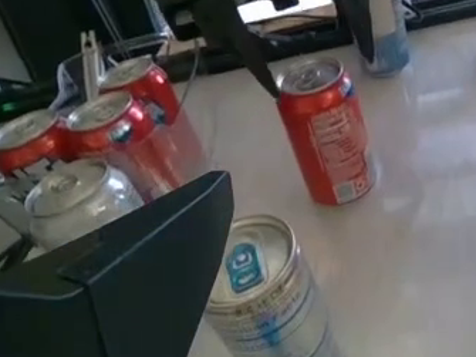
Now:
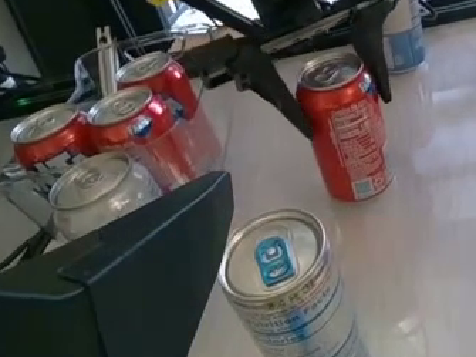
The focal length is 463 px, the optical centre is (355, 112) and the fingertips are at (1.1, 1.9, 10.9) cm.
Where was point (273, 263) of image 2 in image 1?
[243, 270]
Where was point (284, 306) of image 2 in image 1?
[253, 312]
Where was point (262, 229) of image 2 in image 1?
[233, 235]
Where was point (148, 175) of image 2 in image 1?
[127, 181]
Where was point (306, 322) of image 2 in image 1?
[276, 327]
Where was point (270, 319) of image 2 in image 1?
[239, 325]
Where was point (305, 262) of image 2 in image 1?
[274, 267]
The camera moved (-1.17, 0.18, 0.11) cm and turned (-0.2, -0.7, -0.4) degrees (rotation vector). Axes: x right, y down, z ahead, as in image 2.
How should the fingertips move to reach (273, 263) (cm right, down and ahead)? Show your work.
In image 1: (243, 270)
Lens distortion: small
With the camera's turn undone = (243, 270) rotated by (0.2, 0.7, 0.4) degrees = (248, 267)
Disparity in x = 248 - 273 = -25 px
Pixels from centre = 248 - 355 = -107 px
Depth = (focal length * move right - pixels from centre * move ahead) / disparity = (463 * (-1.17) - (-107) * 0.11) / (-25) = (-541.71 - (-11.77)) / (-25) = -529.94 / (-25) = 21.2 cm
Right of the camera = (x - centre x) * depth / focal length = (273 - 355) * 21.2 / 463 = -3.8 cm
Down from the camera = (y - centre y) * depth / focal length = (263 - 112) * 21.2 / 463 = 6.9 cm
From the fingertips = (right, down, depth) - fingertips = (-3.8, 6.9, 21.2) - (1.1, 1.9, 10.9) = (-4.9, 5.0, 10.3) cm
Is that point where the fingertips would close? no
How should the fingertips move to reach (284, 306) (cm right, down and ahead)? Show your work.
In image 1: (253, 312)
Lens distortion: small
With the camera's turn undone = (253, 312) rotated by (0.2, 0.7, 0.4) degrees = (258, 309)
Disparity in x = 258 - 284 = -26 px
Pixels from centre = 258 - 355 = -97 px
Depth = (focal length * move right - pixels from centre * move ahead) / disparity = (463 * (-1.17) - (-97) * 0.11) / (-26) = (-541.71 - (-10.67)) / (-26) = -531.04 / (-26) = 20.4 cm
Right of the camera = (x - centre x) * depth / focal length = (284 - 355) * 20.4 / 463 = -3.1 cm
Down from the camera = (y - centre y) * depth / focal length = (306 - 112) * 20.4 / 463 = 8.5 cm
From the fingertips = (right, down, depth) - fingertips = (-3.1, 8.5, 20.4) - (1.1, 1.9, 10.9) = (-4.2, 6.6, 9.5) cm
Is that point where the fingertips would close? no
